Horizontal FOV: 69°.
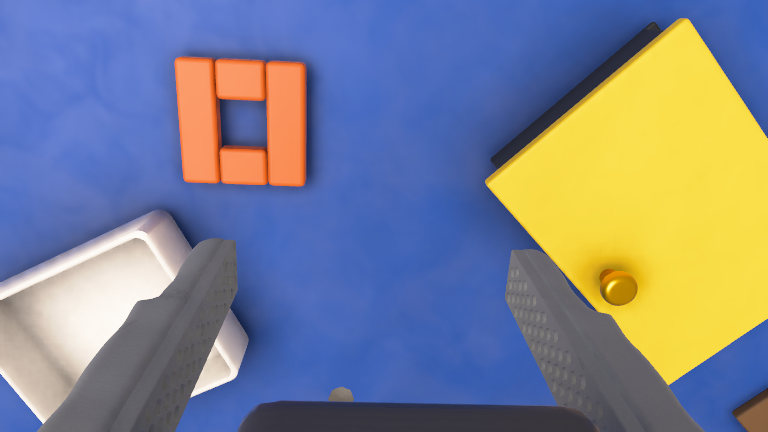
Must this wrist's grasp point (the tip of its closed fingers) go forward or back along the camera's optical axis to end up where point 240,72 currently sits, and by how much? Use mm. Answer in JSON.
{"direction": "forward", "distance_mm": 141}

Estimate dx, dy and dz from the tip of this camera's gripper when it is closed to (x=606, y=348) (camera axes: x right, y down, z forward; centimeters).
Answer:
(4.9, 1.2, -5.1)

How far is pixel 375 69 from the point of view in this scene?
12.70 inches

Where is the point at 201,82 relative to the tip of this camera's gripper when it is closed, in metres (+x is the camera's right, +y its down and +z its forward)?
(-0.098, -0.090, 0.142)

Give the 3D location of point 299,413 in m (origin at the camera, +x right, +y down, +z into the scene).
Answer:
(-0.007, 0.017, 0.047)

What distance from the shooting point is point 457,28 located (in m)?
0.316

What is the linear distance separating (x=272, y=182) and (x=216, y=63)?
0.073m

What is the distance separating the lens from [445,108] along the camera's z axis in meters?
0.332

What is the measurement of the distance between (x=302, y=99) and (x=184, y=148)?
7.5 centimetres

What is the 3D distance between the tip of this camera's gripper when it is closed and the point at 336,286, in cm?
20.6

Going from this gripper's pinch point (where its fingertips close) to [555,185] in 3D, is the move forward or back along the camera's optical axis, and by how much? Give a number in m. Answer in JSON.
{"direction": "forward", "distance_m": 0.140}

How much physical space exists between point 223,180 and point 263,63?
72mm

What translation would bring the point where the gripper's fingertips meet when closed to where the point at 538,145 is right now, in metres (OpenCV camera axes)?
(0.086, -0.054, 0.132)

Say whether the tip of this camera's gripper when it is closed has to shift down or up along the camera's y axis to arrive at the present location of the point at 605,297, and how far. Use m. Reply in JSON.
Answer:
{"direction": "down", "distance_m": 0.030}

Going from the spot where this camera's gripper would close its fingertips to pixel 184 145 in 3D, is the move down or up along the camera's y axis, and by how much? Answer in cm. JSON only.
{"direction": "up", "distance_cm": 5.7}

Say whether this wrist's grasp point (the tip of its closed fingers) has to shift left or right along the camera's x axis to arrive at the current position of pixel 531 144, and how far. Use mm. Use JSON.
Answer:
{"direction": "right", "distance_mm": 83}

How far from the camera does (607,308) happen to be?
1.104 feet

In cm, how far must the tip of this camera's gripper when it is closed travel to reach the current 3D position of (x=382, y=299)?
21.0

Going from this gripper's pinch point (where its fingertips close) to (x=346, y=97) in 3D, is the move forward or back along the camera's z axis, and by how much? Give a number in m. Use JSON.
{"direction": "forward", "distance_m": 0.160}

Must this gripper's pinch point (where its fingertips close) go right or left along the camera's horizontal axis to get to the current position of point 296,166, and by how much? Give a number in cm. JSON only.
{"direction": "left", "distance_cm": 4.9}
